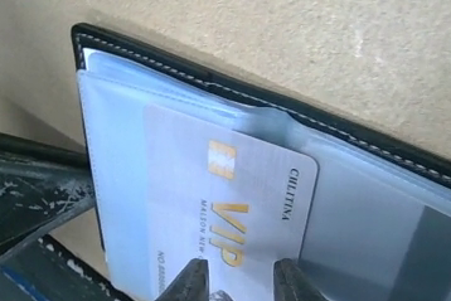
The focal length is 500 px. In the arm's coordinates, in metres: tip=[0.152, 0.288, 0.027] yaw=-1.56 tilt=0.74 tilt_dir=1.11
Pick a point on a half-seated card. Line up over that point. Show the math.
Half-seated card: at (224, 198)
Going straight down, the gripper lands at: (254, 257)
Error right in the image ≈ -0.010 m
Error up in the image ≈ 0.019 m
Image right, in the arm's axes = (cos(yaw), sin(yaw)) = (cos(-1.56), sin(-1.56)) = (0.011, -1.000)
Image up, in the arm's axes = (-sin(yaw), cos(yaw)) = (1.000, 0.011)
Move = error right × image right + error up × image up = -0.010 × (0.011, -1.000) + 0.019 × (1.000, 0.011) = (0.019, 0.010) m
New position = tip + move = (0.152, 0.288) + (0.019, 0.010) = (0.171, 0.298) m
Distance to move = √(0.019² + 0.010²) = 0.021 m
Lined up before the move (within 0.02 m)? 0.021 ≥ 0.02, so no
